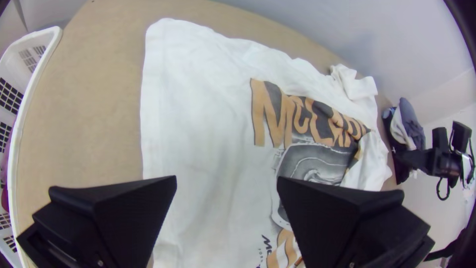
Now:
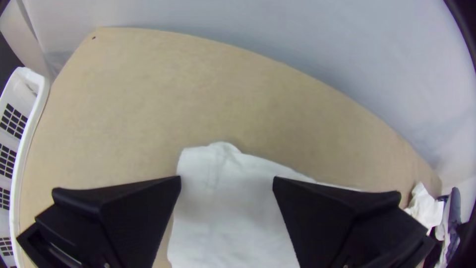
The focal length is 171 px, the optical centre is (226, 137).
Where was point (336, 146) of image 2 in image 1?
[244, 32]
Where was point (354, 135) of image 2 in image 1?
[259, 30]
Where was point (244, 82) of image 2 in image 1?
[187, 8]
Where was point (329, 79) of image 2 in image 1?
[242, 7]
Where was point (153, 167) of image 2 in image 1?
[142, 41]
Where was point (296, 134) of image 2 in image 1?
[216, 25]
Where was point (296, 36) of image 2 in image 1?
out of view
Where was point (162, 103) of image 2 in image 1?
[145, 19]
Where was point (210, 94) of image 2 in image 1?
[170, 13]
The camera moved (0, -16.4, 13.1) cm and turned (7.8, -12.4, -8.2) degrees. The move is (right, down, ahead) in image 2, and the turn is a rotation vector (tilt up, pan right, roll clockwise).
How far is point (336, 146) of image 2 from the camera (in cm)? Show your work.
Same point in image 1: (244, 32)
Lens distortion: too large to triangulate
Depth by eye ≈ 16.7 cm
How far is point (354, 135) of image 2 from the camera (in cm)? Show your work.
Same point in image 1: (259, 30)
Lens distortion: too large to triangulate
Depth by eye ≈ 17.7 cm
